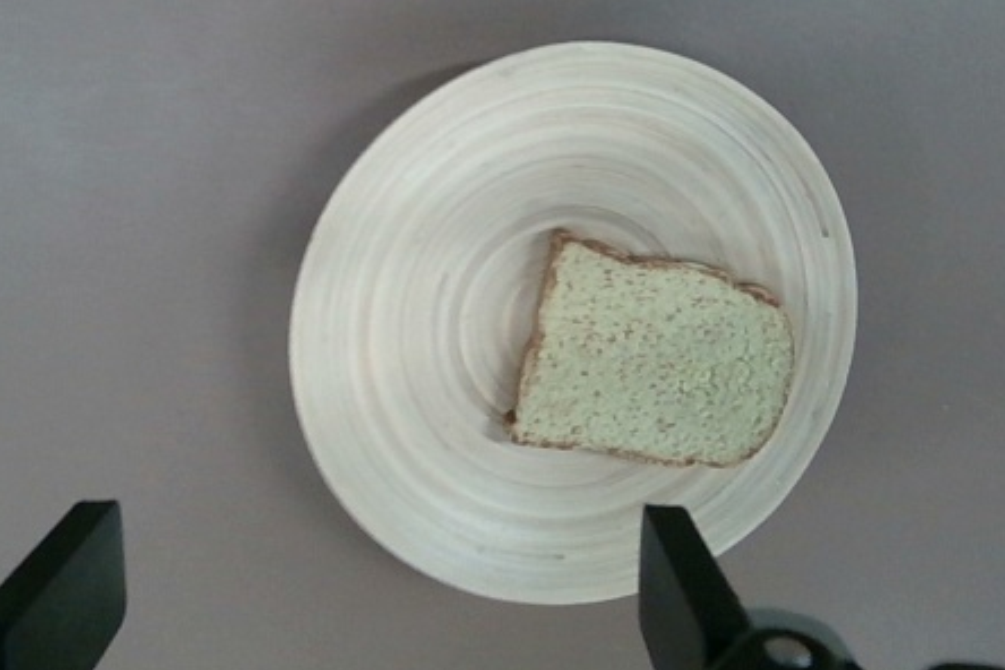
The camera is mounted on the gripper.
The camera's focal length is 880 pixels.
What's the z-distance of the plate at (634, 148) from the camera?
It's about 45.6 cm away.
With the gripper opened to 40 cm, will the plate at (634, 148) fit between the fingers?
Yes
